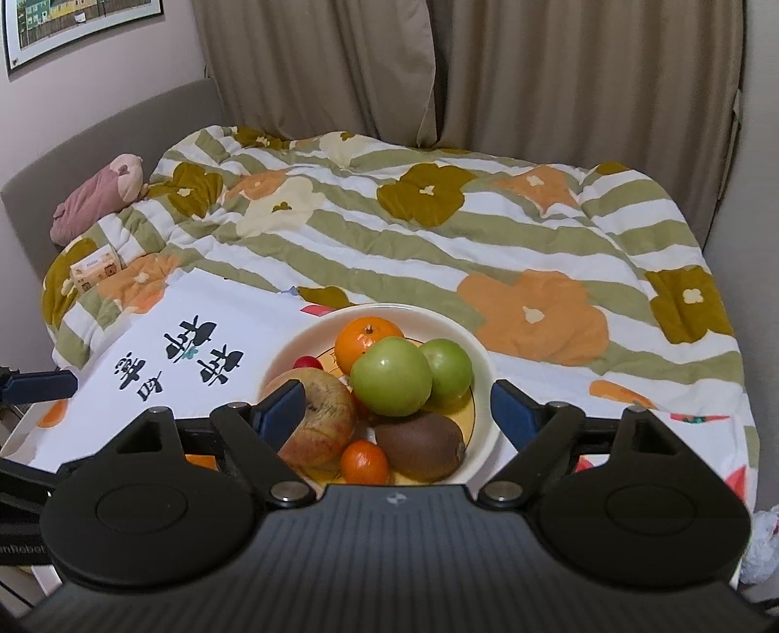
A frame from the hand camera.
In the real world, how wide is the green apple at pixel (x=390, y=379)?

Around 0.053 m

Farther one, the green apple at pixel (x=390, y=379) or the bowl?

The bowl

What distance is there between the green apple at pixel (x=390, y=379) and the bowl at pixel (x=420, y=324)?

Around 0.111 m

